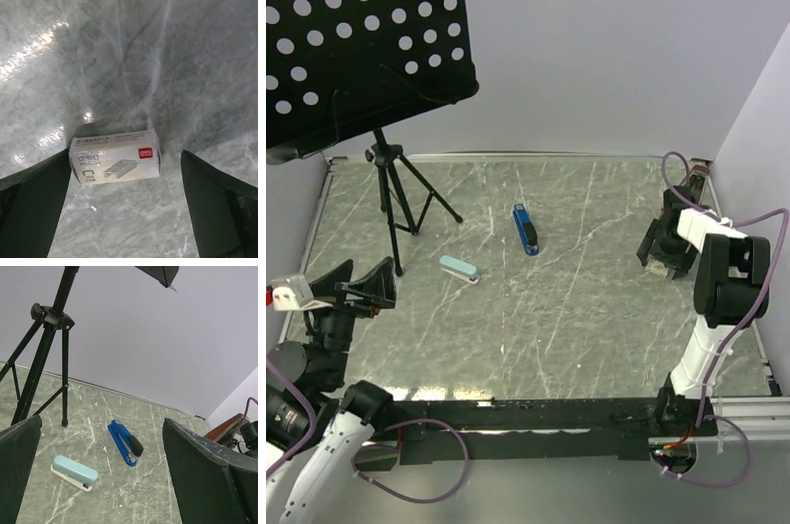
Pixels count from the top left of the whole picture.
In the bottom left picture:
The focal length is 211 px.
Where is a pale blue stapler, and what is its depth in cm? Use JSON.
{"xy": [74, 472], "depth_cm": 45.1}
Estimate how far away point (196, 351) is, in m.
0.825
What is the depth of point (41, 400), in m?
0.641
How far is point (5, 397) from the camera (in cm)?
58.5
